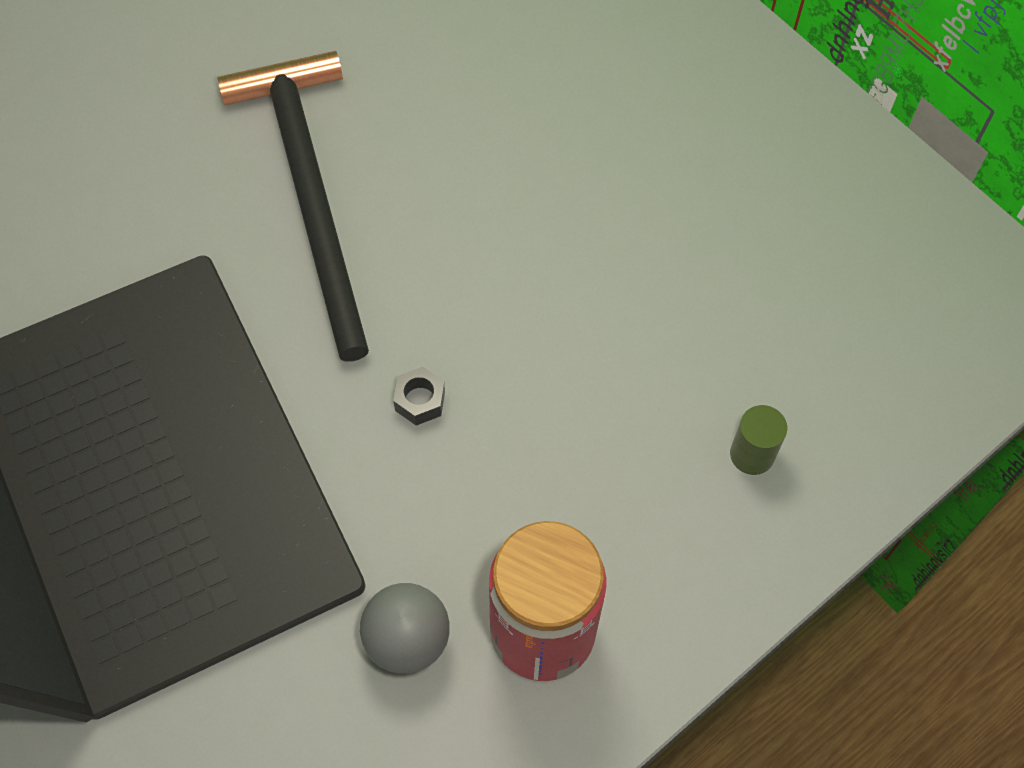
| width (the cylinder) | 3.4 cm |
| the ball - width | 6.5 cm |
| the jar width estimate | 7.8 cm |
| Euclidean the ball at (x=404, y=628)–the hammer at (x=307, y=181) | 42.2 cm |
